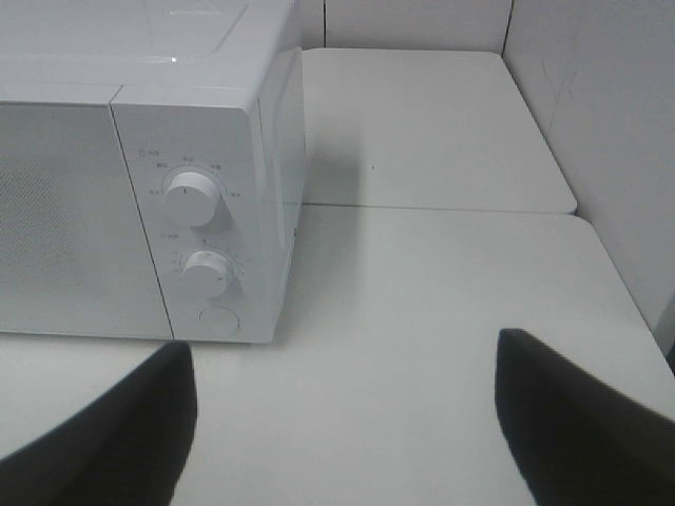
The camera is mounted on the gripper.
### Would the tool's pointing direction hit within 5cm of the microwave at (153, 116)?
no

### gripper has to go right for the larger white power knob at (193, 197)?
no

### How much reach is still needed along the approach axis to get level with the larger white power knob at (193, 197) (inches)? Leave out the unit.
10

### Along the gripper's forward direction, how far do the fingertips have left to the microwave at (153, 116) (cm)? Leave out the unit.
27

